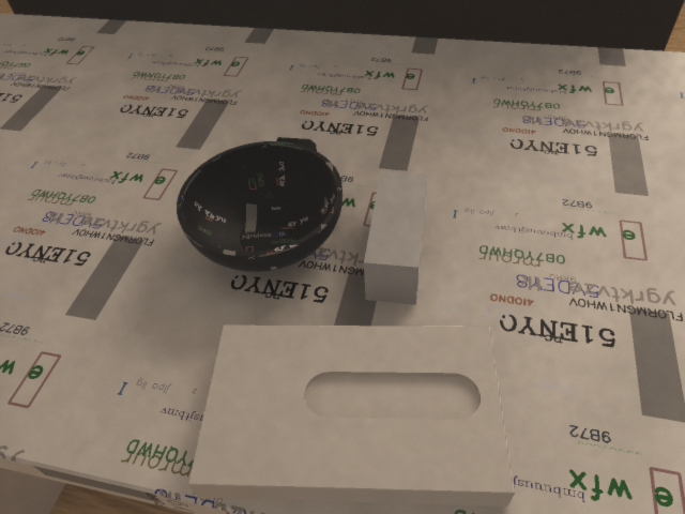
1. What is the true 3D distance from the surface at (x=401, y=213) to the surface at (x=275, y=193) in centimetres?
About 12.8 cm
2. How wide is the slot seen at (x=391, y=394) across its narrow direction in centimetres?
About 3.1 cm
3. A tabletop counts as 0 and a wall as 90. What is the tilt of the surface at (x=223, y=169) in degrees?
About 78 deg
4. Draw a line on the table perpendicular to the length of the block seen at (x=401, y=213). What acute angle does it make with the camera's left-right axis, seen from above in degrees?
About 14 deg
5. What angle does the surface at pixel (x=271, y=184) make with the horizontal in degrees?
About 42 deg
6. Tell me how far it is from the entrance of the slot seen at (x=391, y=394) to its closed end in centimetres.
About 0.5 cm
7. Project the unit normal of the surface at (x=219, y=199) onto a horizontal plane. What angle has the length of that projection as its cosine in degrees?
About 43 deg
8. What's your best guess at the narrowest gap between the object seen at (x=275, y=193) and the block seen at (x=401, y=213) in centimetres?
About 2.5 cm
